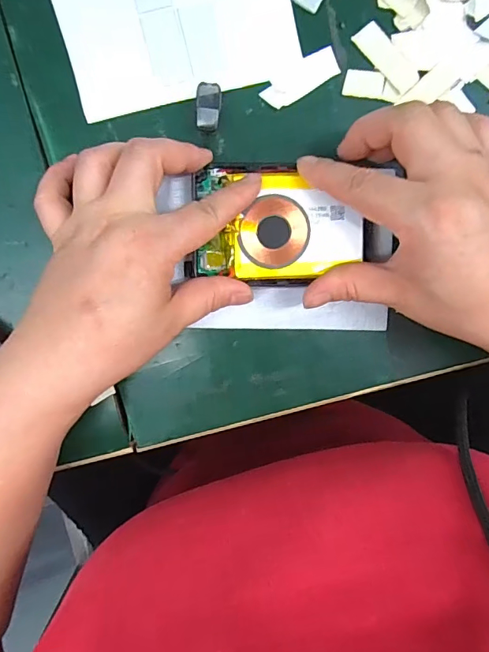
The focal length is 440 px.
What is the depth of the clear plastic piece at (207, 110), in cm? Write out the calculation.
Edges: (208, 82), (208, 132)
True size ~ 2.8 cm
Size in the image = 132 - 82 = 50 px
Distance from the camera = focal length * true size / size in the image = 440 * 2.8 / 50 = 24.6 cm
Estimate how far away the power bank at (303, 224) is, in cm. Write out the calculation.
Edges: (198, 249), (389, 257)
True size ~ 11.3 cm
Size in the image = sqrt((389 - 198)**2 + (257 - 249)**2) = 191 px
Distance from the camera = focal length * true size / size in the image = 440 * 11.3 / 191 = 26.0 cm
